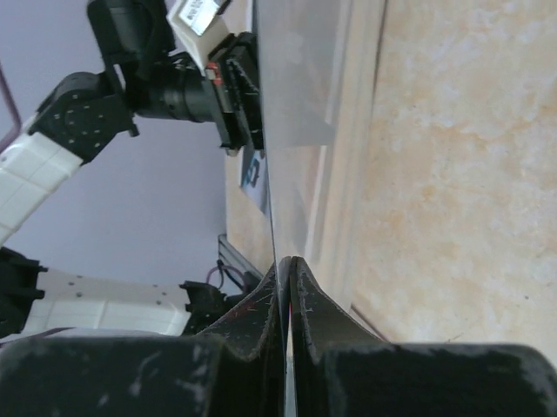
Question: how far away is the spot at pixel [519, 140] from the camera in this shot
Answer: Maybe 8.8 in.

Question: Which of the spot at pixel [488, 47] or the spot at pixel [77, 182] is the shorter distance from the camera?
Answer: That would be the spot at pixel [488, 47].

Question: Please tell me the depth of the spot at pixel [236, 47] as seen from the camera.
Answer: Around 13.2 in.

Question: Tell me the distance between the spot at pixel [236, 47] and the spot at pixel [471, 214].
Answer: roughly 9.4 in

